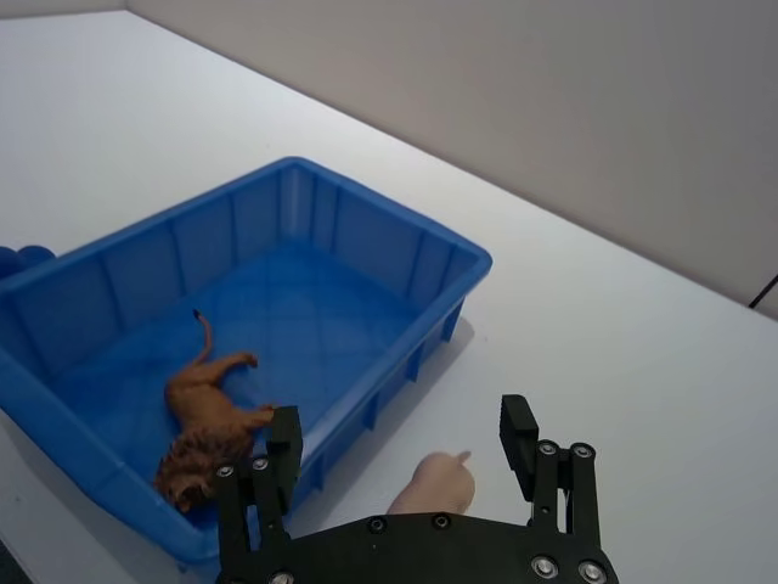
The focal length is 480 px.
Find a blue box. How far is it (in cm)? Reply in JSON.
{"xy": [314, 274], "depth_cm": 37.6}
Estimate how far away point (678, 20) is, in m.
0.386
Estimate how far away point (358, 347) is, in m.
0.333
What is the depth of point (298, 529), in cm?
24.0
